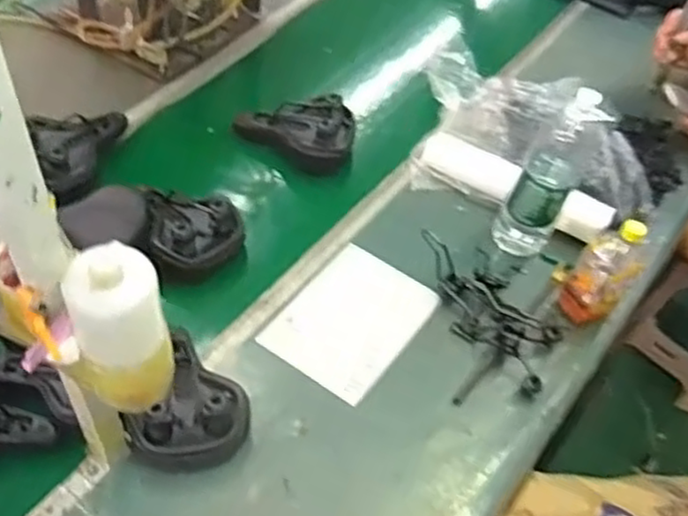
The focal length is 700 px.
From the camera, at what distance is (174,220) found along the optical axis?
4.244ft

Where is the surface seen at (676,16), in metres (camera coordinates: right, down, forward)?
(0.714, -0.503, 1.699)

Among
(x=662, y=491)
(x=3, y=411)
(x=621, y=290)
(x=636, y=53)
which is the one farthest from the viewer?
(x=636, y=53)

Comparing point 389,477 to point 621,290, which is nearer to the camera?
point 389,477

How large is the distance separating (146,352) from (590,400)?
1.633m

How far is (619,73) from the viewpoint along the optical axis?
197.1cm

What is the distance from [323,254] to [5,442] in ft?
2.155

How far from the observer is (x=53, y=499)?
3.124 feet

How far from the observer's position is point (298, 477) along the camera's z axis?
1023 mm

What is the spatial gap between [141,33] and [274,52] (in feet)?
1.203

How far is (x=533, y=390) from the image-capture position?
1.179 meters

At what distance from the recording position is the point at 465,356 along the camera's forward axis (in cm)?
122.2

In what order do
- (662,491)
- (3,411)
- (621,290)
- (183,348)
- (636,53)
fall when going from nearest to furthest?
(3,411) < (183,348) < (621,290) < (662,491) < (636,53)

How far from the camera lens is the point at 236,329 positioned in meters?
1.210

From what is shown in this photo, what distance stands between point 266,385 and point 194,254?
11.50 inches

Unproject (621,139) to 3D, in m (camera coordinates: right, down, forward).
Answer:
(0.558, -0.224, 1.536)

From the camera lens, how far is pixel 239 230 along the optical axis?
1277 millimetres

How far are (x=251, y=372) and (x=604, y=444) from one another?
1.273m

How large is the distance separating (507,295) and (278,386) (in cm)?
47.4

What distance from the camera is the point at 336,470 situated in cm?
104.1

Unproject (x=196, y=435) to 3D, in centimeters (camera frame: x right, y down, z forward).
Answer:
(-23.1, 27.8, 103.6)

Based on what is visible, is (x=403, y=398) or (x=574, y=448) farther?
(x=574, y=448)

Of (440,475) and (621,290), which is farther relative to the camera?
(621,290)
